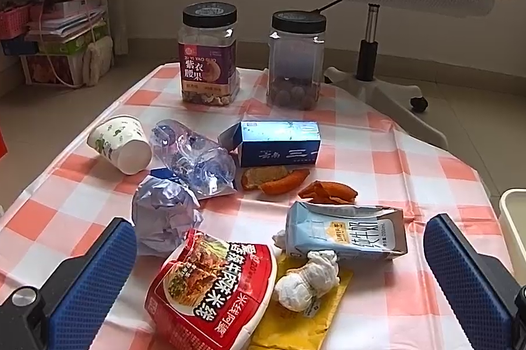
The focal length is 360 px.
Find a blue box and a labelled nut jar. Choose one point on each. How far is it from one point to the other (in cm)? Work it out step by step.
Blue box: pixel (280, 143), depth ≈ 46.1 cm
Labelled nut jar: pixel (208, 55), depth ≈ 58.4 cm
Gap across the image ≈ 18.4 cm
Depth gap = 58.4 − 46.1 = 12.3 cm
Straight-line distance = √(gap across the image² + depth gap²) = √(18.4² + 12.3²) = 22.1 cm
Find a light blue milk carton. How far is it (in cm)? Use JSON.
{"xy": [346, 232], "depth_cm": 33.8}
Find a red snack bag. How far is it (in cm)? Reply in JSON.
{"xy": [210, 301], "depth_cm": 25.1}
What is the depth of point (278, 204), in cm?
42.8
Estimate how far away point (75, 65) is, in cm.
125.0
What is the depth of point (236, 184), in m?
0.453
